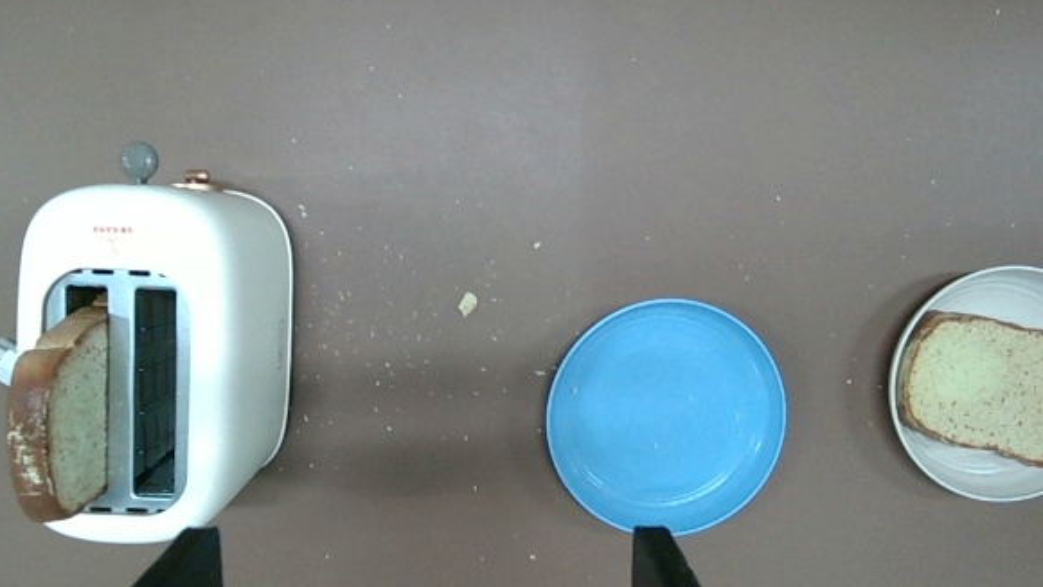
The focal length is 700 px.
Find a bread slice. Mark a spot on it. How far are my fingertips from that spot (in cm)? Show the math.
Where the fingertips would meet: at (429, 541), depth ~ 16.4 cm
Bread slice: at (58, 395), depth ~ 36.0 cm
Forward = object depth - fingertip depth = 36.0 - 16.4 = 19.6 cm
Right of the fingertips ~ -20.6 cm
Down from the fingertips ~ -0.1 cm
Straight-line distance = sqrt(forward**2 + right**2 + down**2) = sqrt(19.6**2 + (-20.6)**2 + (-0.1)**2) = 28.4 cm
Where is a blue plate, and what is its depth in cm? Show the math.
Location: (669, 400)
Edges: (547, 416), (784, 416)
Size in the image = 784 - 547 = 237 px
Actual size ~ 19.6 cm
Distance from the camera = focal length * actual size / size in the image = 700 * 19.6 / 237 = 57.9 cm
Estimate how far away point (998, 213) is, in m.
0.583
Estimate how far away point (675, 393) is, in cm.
58.4
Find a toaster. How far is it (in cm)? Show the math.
Location: (186, 260)
Edges: (128, 543), (147, 147)
Size in the image = sqrt((147 - 128)**2 + (543 - 147)**2) = 396 px
Actual size ~ 24.3 cm
Distance from the camera = focal length * actual size / size in the image = 700 * 24.3 / 396 = 43.0 cm
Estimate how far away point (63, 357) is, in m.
0.366
